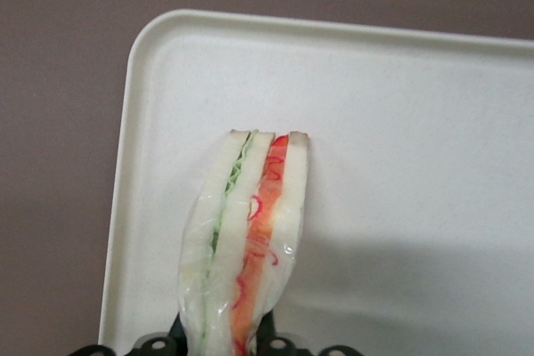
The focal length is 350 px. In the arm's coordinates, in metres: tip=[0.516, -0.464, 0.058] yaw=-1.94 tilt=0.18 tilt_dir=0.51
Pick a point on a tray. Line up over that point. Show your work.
Tray: at (415, 273)
Where the gripper would land: (228, 317)
Gap right in the image ~ 0.102 m
Gap up in the image ~ 0.009 m
Image right, in the arm's axes = (cos(yaw), sin(yaw)) = (cos(-1.94), sin(-1.94)) = (-0.361, -0.933)
Image up, in the arm's axes = (-sin(yaw), cos(yaw)) = (0.933, -0.361)
Move = gap right * image right + gap up * image up = 0.102 * (-0.361, -0.933) + 0.009 * (0.933, -0.361) = (-0.028, -0.098) m
Target = tip + move = (0.516, -0.464) + (-0.028, -0.098) = (0.488, -0.562) m
Length of the move = sqrt((-0.028)**2 + (-0.098)**2) = 0.102 m
Lined up before moving (within 0.02 m)? 0.102 >= 0.02, so no
